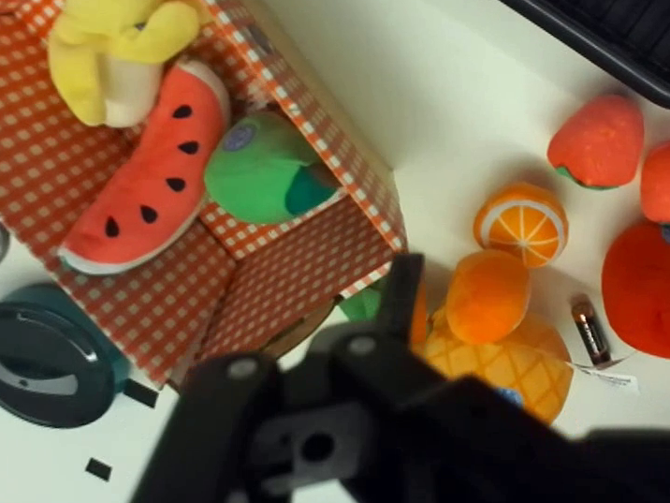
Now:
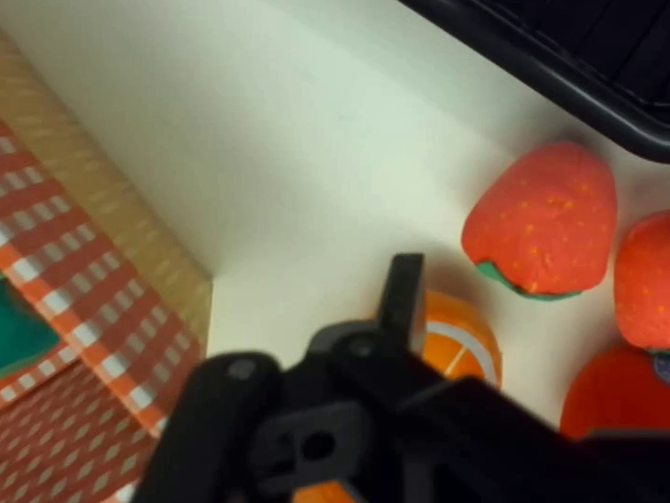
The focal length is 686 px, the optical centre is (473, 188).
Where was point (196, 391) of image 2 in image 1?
on the gripper
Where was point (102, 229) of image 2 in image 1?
[351, 141]
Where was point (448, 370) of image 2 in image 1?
[536, 229]
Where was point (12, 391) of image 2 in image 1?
[275, 234]
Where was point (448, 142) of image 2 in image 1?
[540, 92]
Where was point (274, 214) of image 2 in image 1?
[431, 133]
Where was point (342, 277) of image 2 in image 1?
[471, 174]
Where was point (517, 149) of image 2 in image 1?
[583, 98]
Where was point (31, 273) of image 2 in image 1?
[337, 163]
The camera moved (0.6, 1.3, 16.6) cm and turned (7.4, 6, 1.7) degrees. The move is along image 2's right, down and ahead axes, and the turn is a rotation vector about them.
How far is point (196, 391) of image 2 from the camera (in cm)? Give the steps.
Same point in image 1: it moves with the camera, so can't triangulate
Depth by eye: about 10.3 cm
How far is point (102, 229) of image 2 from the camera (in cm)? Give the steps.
Same point in image 1: (351, 141)
Lens distortion: small
Corrected for the turn = (351, 141) rotated by (-7.4, -6, -1.7) degrees = (275, 235)
Disparity in x = 275 - 102 = 173 px
Pixels from centre = 275 - 473 = -198 px
Depth = (focal length * move right - pixels from centre * move ahead) / disparity = (686 * 0.6 - (-198) * 16.6) / 173 = (411.6 - (-3286.8)) / 173 = 3698.4 / 173 = 21.4 cm
